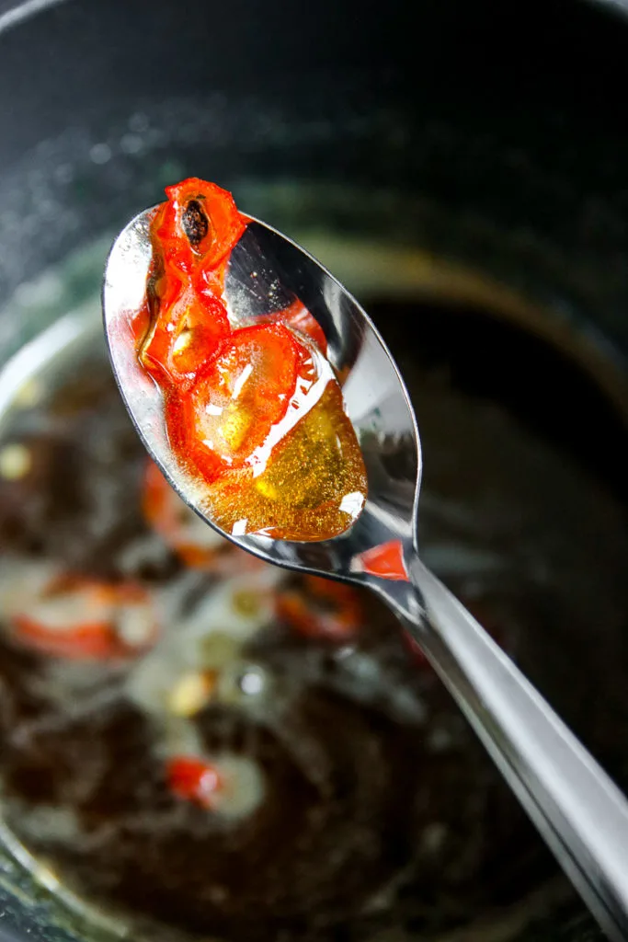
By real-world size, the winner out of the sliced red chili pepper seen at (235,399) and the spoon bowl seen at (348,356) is the spoon bowl.
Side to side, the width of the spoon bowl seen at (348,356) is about 3.2 cm.
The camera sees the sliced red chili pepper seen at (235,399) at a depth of 16.1 cm.
